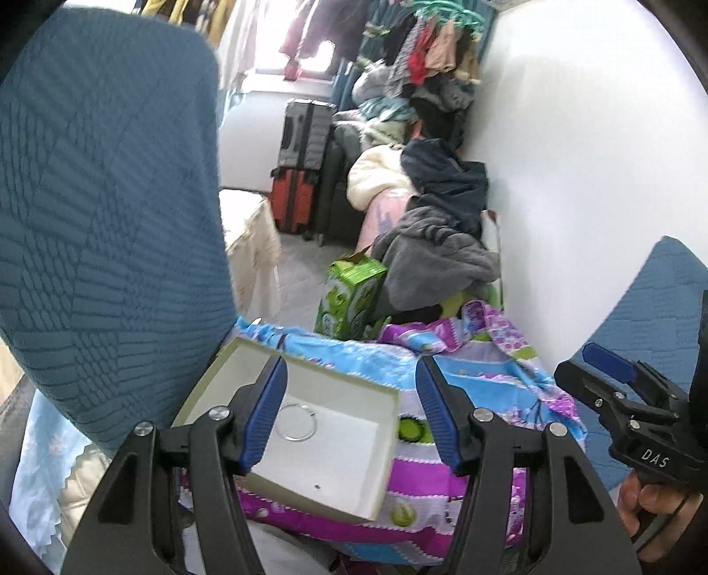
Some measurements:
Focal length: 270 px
Operator: If I'm looking through this camera, how far away is the spot at <337, 114>?
Robot: 145.7 centimetres.
Operator: Which of the spot at <183, 375> and the spot at <387, 318> is at the greater distance from the camera?
Robot: The spot at <387, 318>.
Operator: How far is the spot at <474, 284> from me, looking through this camera?
Robot: 72.0 centimetres.
Operator: From where the camera stands, is the spot at <442, 238> or the spot at <401, 385> closer?
Robot: The spot at <401, 385>.
Operator: Please determine how far apart the spot at <442, 238> and the spot at <286, 452> are.
Robot: 66.8 centimetres.
